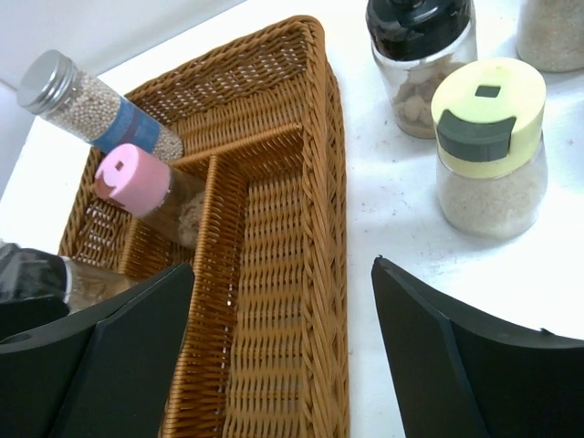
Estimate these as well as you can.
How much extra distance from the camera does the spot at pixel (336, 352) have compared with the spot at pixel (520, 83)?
around 77 mm

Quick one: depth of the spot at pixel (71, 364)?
around 69 mm

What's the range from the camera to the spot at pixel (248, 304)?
around 297 mm

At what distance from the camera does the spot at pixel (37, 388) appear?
around 60 mm

